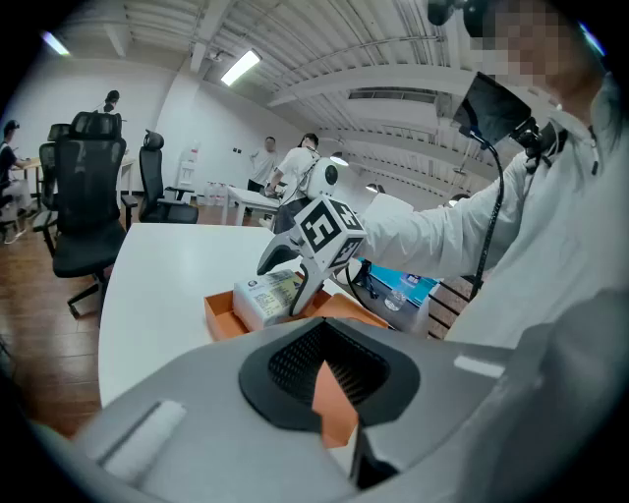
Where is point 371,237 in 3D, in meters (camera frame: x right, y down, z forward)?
(0.095, -0.022, 0.242)

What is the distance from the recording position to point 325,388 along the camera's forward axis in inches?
6.09

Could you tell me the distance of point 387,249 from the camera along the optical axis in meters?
0.249

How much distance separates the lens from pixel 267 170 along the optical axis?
8.071ft

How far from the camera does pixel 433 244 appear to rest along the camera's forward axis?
0.773 feet

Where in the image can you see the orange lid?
(334, 398)

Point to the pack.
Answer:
(267,296)

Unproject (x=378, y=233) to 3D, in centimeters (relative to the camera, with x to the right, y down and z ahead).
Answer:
(10.8, -2.9, 24.3)

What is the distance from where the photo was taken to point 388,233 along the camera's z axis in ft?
0.789

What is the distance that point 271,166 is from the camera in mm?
2465

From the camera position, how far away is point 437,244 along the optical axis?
23.6 cm

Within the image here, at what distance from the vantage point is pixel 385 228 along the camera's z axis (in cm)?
24.3
